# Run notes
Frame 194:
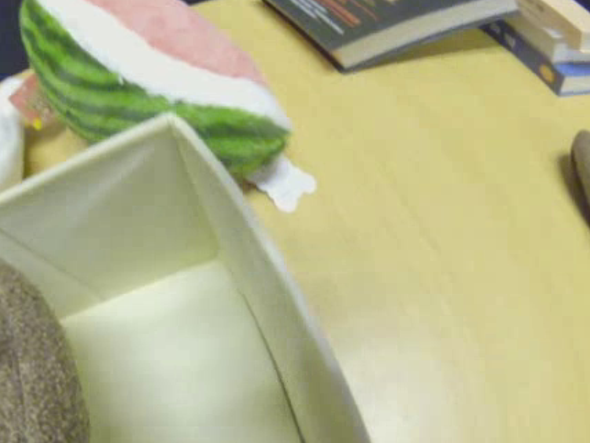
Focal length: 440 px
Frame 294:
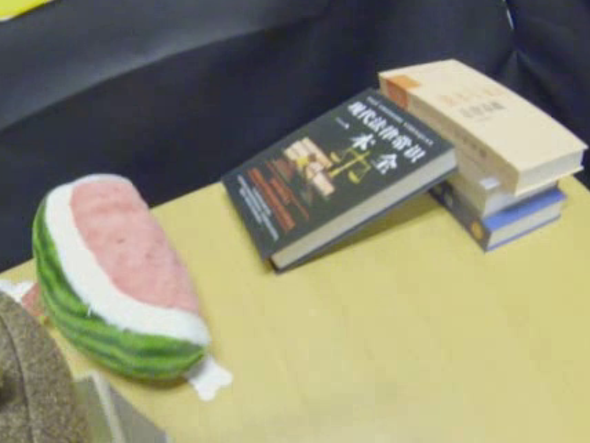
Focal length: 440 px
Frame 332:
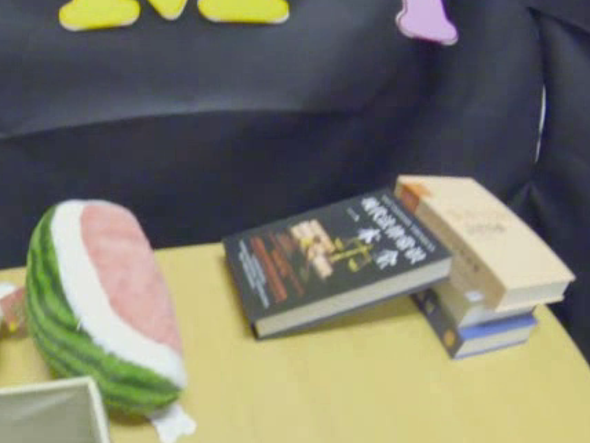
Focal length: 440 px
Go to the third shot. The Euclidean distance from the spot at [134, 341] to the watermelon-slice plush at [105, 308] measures 4.3 cm.
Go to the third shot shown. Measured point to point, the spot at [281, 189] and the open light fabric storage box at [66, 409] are 62.5 cm apart.
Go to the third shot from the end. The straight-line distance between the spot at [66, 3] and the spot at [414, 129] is 30.2 cm.
